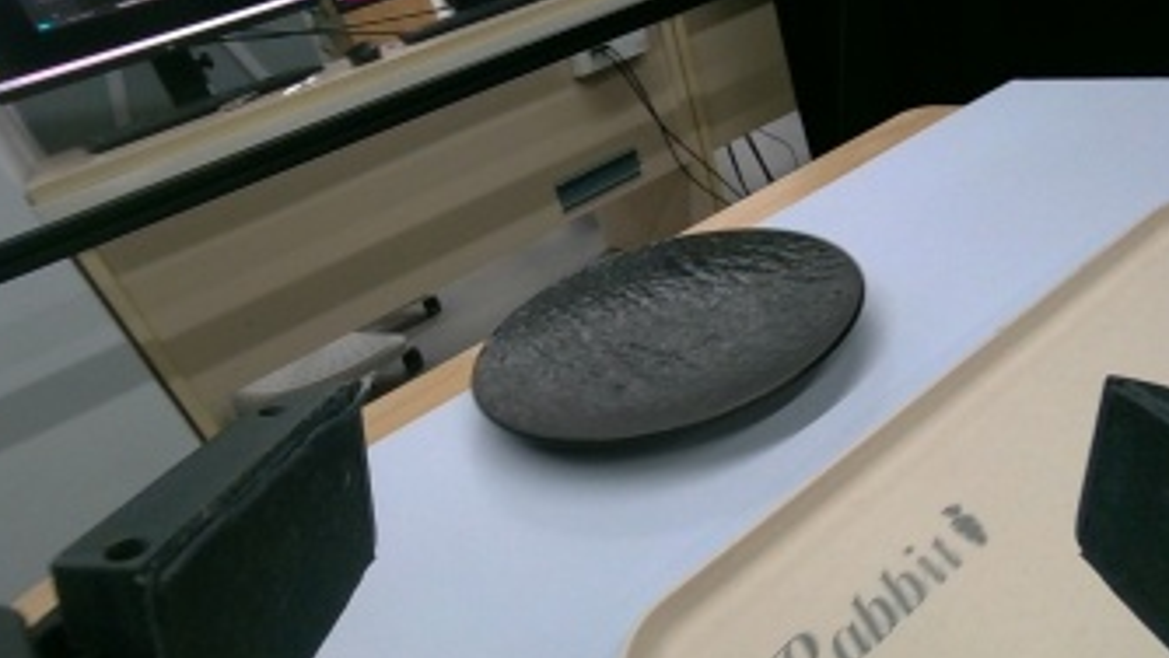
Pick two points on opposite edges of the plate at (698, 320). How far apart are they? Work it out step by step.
True span: about 20.2 cm
Edge pixels: (474, 397), (862, 277)
Apparent span = sqrt((862 - 474)^2 + (397 - 277)^2) = 406 px
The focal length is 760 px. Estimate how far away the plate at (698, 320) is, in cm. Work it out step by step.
Depth = focal length * true span / apparent span = 760 * 20.2 / 406 = 37.8 cm
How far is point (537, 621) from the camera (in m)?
0.27
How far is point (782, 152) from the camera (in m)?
1.88
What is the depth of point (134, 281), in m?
1.20
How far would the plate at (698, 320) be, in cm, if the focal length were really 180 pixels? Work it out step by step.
Depth = focal length * true span / apparent span = 180 * 20.2 / 406 = 9.0 cm
